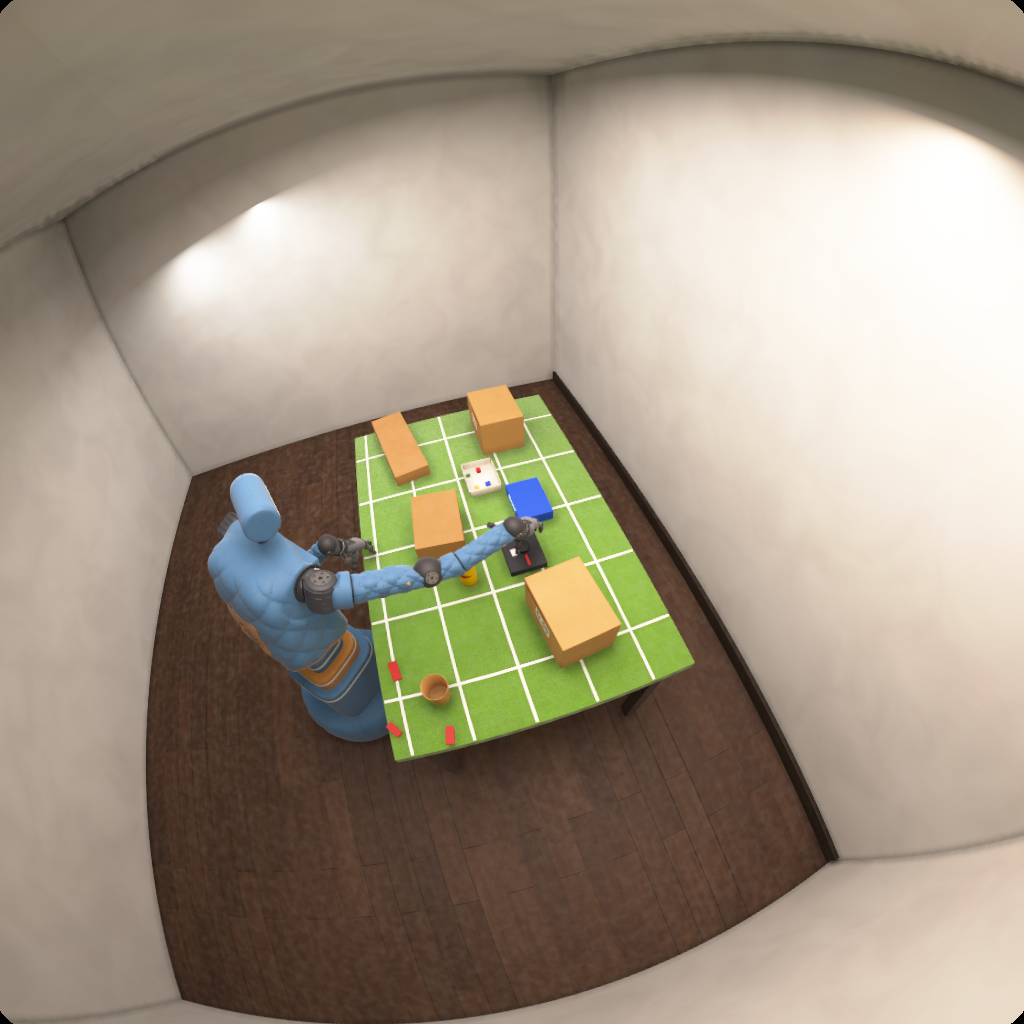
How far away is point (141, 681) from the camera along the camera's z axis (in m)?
1.846

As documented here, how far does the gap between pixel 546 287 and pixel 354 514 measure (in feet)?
7.255

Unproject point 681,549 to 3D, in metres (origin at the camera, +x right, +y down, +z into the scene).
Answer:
(0.967, 0.214, 2.325)

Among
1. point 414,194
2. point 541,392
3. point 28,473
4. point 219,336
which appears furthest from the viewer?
point 541,392

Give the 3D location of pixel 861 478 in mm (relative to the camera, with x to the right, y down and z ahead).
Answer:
(1093, -105, 1037)

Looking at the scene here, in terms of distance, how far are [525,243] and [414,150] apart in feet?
3.473

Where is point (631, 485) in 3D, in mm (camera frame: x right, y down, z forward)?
(774, -172, 2719)

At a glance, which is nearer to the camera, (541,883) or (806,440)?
(806,440)

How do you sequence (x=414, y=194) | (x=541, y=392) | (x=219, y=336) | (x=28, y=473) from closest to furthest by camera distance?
(x=28, y=473) → (x=414, y=194) → (x=219, y=336) → (x=541, y=392)

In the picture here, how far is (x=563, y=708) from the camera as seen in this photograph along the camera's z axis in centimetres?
123.8

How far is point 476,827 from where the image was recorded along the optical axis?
1.541 m

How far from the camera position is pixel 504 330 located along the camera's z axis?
3210 millimetres

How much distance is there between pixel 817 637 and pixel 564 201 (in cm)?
290.0

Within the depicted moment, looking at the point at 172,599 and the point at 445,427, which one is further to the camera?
the point at 172,599

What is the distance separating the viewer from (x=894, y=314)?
2.447 ft

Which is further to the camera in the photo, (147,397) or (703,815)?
(147,397)

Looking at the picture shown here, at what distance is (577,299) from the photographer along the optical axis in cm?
272.6

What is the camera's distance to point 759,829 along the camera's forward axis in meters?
1.386

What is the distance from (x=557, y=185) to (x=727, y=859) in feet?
13.130

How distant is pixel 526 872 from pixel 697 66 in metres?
3.331

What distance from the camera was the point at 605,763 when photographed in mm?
1709

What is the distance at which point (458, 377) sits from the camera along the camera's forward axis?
341.1 cm

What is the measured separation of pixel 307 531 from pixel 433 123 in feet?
9.251
